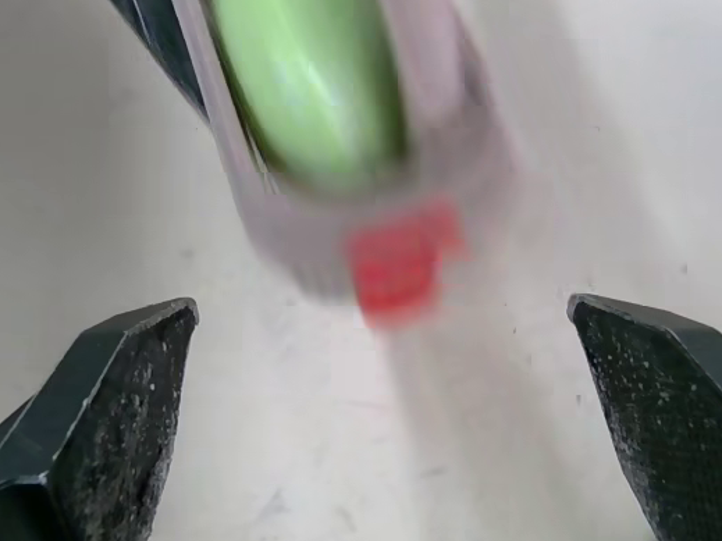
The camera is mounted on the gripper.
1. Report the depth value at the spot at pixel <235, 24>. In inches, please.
Approx. 3.7 in
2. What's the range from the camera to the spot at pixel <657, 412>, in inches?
Approx. 3.1 in
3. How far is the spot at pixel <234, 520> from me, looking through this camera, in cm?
Approx. 14.9 cm
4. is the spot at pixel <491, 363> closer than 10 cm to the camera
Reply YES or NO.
NO
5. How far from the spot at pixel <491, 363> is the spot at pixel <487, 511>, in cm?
Approx. 4.2 cm
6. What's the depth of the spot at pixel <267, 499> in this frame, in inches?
Approx. 5.9 in
